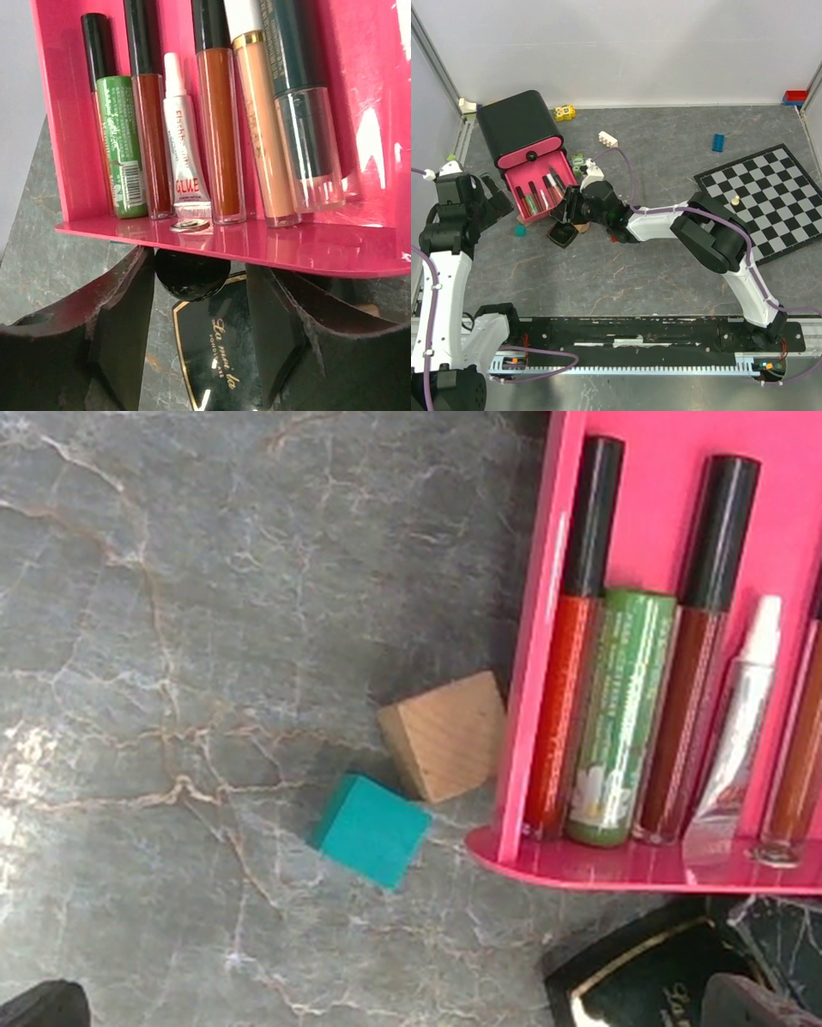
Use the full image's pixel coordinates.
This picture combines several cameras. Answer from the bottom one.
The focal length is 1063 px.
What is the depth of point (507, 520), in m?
0.329
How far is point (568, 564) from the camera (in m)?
0.266
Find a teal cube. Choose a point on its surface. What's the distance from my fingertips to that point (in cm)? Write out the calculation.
Where the fingertips would meet: at (390, 1001), depth ≈ 14.9 cm
Teal cube: at (369, 827), depth ≈ 30.1 cm
Ahead = object depth − fingertip depth = 30.1 − 14.9 = 15.2 cm
Right of the fingertips ≈ -0.8 cm
Down from the fingertips ≈ -3.0 cm
Total distance = √(ahead² + right² + down²) = √(15.2² + (-0.8)² + (-3.0)²) = 15.5 cm
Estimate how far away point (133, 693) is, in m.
0.306
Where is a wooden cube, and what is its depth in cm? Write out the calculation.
Location: (443, 736)
Edge pixels: (432, 691), (468, 789)
Span in pixels = √((468 − 432)² + (789 − 691)²) = 104 px
Physical span ≈ 3.0 cm
Depth = focal length × physical span ÷ span in pixels = 1063 × 3.0 ÷ 104 = 30.7 cm
